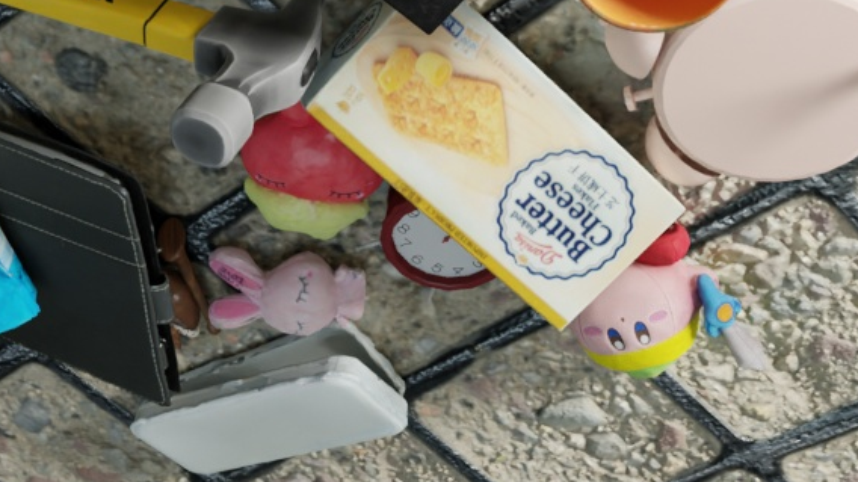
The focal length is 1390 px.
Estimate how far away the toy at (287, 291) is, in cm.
93.8
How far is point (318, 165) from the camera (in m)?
0.833
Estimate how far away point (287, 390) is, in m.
0.987
